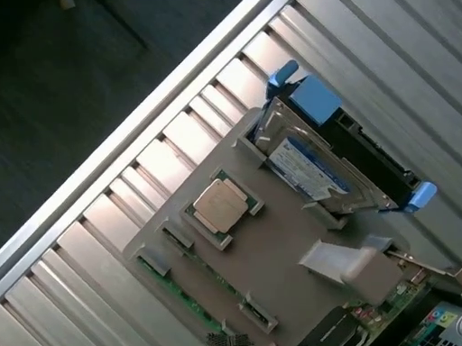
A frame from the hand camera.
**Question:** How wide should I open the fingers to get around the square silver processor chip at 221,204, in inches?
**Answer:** 2.0

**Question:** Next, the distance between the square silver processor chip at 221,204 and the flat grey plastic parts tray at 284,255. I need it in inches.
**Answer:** 3.3

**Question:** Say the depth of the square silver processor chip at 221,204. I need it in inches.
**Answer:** 13.7

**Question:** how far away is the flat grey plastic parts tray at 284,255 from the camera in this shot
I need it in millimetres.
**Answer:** 359

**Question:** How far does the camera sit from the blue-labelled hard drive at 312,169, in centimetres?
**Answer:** 26.7

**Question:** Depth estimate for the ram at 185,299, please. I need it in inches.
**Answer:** 13.5

